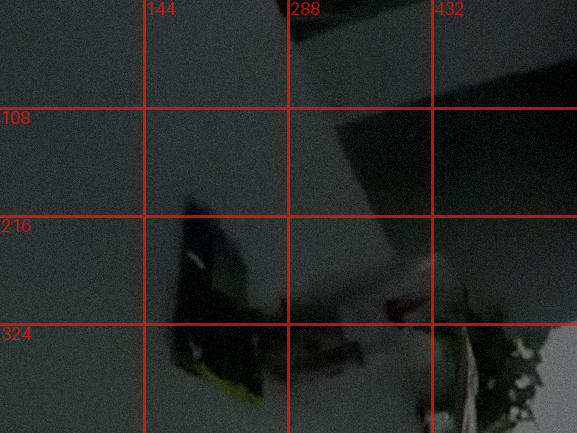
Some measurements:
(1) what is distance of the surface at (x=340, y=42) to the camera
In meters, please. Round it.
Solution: approx. 2.7 m
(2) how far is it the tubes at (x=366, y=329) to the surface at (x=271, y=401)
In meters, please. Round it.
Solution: approx. 0.1 m
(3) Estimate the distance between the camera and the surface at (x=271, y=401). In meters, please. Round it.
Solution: approx. 0.4 m
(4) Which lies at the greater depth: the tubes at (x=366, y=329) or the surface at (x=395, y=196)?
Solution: the surface at (x=395, y=196)
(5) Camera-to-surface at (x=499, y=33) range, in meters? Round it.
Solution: approx. 2.6 m
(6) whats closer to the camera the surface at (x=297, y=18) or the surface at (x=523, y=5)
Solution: the surface at (x=297, y=18)
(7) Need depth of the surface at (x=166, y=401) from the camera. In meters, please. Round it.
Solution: approx. 0.3 m
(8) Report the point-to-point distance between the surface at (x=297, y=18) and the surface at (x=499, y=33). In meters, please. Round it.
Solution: approx. 1.6 m
